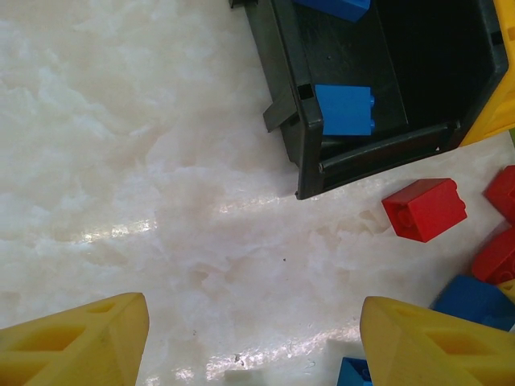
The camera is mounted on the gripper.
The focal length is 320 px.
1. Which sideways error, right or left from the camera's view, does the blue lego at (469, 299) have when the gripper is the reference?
Right
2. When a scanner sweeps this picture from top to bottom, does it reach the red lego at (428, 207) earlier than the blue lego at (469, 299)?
Yes
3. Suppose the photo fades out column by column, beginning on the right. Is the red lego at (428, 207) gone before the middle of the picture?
Yes
